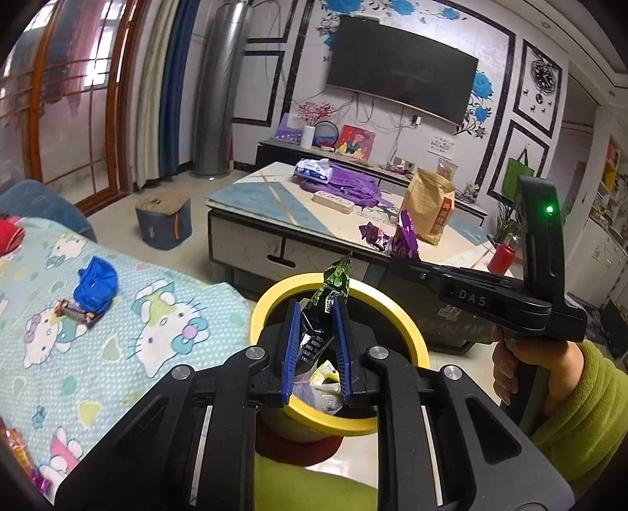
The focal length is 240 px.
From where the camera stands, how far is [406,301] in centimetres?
78.7

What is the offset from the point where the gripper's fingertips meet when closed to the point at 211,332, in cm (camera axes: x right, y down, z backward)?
(-10.3, 4.8, -8.9)

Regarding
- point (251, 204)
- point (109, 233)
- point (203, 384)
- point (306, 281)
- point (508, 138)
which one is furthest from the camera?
point (508, 138)

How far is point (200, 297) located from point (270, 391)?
232 millimetres

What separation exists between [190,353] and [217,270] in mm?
995

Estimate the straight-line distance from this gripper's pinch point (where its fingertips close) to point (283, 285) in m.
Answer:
0.242

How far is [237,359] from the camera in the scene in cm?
7.2

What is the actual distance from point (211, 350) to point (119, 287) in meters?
0.157

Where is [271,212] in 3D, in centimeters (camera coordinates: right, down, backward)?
(-14.2, -12.7, -79.1)

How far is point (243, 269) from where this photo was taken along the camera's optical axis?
3.003ft

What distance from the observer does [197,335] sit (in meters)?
0.210

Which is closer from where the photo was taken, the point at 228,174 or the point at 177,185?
the point at 177,185

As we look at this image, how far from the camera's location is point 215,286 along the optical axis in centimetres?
29.7

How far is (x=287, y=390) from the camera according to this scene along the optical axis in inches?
2.52

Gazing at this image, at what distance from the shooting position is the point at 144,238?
1.129m

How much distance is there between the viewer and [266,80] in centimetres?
187.4

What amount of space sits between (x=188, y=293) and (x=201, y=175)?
7.292 feet

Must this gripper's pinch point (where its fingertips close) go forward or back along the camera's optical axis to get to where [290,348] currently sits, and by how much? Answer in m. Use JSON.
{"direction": "back", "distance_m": 0.049}

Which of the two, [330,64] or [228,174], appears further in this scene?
[228,174]

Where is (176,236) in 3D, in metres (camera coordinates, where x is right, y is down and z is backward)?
(-0.741, -0.080, -1.162)

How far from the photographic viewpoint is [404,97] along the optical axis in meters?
1.623

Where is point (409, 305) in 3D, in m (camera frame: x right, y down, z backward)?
(0.338, 0.194, -0.795)

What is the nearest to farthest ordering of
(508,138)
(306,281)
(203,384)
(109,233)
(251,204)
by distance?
1. (203,384)
2. (306,281)
3. (251,204)
4. (109,233)
5. (508,138)

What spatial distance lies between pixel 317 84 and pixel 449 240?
5.887 ft

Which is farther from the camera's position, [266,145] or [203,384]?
[266,145]

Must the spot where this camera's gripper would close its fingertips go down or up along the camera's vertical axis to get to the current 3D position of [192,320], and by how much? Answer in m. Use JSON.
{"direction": "down", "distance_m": 0.039}

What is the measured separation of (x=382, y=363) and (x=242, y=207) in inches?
30.98
